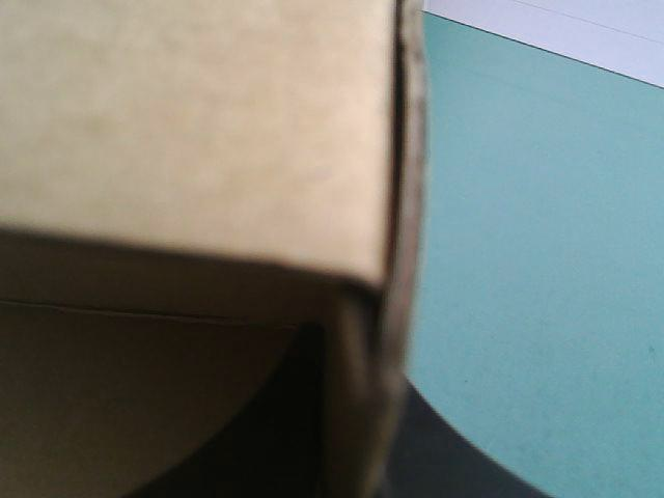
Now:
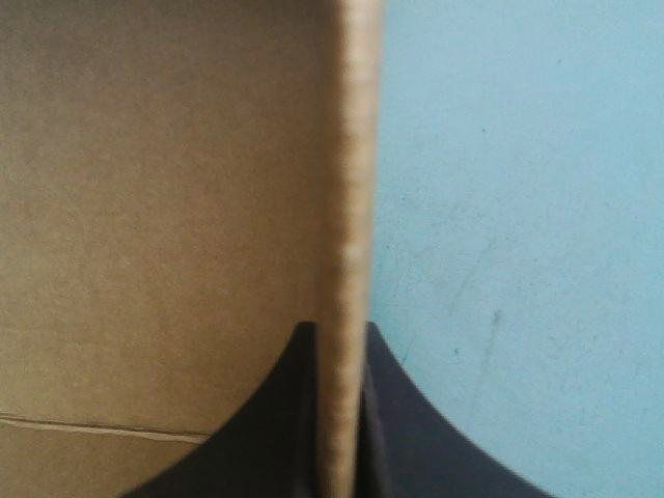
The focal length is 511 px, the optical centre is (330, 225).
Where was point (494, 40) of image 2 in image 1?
[629, 205]
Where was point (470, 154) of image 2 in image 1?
[615, 365]
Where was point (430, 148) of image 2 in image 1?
[545, 342]
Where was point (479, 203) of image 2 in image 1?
[642, 462]
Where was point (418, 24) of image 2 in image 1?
[518, 163]
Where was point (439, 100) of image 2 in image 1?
[555, 268]
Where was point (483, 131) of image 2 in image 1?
[632, 331]
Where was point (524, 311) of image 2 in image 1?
out of view
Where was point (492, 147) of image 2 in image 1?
[650, 361]
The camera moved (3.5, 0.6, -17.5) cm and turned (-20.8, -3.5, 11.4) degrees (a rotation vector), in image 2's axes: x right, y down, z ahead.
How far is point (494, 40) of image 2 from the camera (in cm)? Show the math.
Same point in image 1: (629, 205)
Lens distortion: small
Without the rotation = (629, 205) rotated by (20.8, 3.5, -11.4) degrees = (678, -71)
Parallax in x = 678 - 494 = 184 px
Pixels from centre = 678 - 330 = 348 px
Depth = (focal length · move right - pixels from centre · move ahead) / parallax = (511 · 3.5 - 348 · (-17.5)) / 184 = (1788.5 - (-6090)) / 184 = 7878.5 / 184 = 42.8 cm
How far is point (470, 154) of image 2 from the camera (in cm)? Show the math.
Same point in image 1: (615, 365)
Lens distortion: small
Without the rotation = (615, 365) rotated by (20.8, 3.5, -11.4) degrees = (658, 115)
Parallax in x = 658 - 470 = 188 px
Pixels from centre = 658 - 330 = 328 px
Depth = (focal length · move right - pixels from centre · move ahead) / parallax = (511 · 3.5 - 328 · (-17.5)) / 188 = (1788.5 - (-5740)) / 188 = 7528.5 / 188 = 40.0 cm
